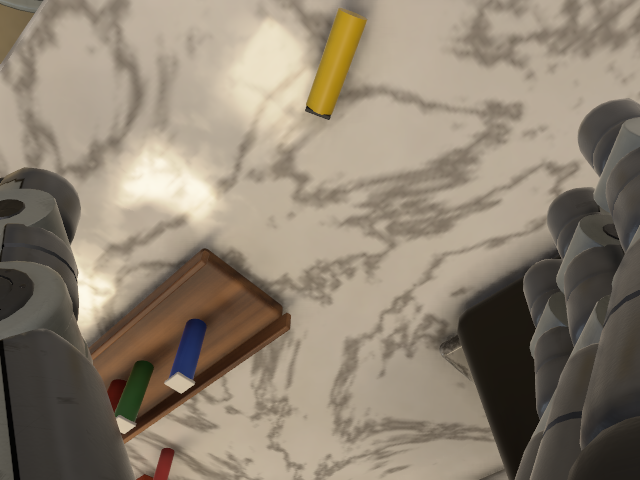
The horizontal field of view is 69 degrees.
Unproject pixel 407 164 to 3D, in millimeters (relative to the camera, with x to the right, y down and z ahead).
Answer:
(90, -78, 476)

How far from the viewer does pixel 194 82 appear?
42.7 centimetres

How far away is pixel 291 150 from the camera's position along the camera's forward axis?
1.529 feet

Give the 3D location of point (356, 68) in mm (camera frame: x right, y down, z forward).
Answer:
(33, -157, 422)

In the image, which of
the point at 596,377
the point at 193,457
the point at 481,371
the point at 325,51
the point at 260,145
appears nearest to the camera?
the point at 596,377

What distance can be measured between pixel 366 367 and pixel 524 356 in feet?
0.78

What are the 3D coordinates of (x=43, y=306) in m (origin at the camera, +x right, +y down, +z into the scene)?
(-0.056, 0.013, 0.093)

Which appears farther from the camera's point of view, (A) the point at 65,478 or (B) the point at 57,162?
(B) the point at 57,162

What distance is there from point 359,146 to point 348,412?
1.431ft

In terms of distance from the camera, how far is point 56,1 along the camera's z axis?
0.39m

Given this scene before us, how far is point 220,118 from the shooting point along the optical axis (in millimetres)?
446

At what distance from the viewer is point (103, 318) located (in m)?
0.59

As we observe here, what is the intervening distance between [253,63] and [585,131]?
336mm

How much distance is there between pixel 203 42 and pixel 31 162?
0.22 m

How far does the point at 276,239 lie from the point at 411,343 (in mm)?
245

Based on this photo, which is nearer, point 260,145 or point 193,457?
point 260,145

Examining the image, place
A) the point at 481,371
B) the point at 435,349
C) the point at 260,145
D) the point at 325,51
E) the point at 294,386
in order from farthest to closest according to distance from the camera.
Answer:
the point at 294,386 → the point at 435,349 → the point at 481,371 → the point at 260,145 → the point at 325,51

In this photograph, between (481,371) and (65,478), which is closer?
(65,478)

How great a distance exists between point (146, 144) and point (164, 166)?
1.08 inches

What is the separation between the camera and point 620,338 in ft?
0.20

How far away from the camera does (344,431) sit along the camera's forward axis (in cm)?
73.9

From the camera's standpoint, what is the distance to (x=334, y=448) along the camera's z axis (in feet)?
2.51

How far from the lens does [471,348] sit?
1.736 feet
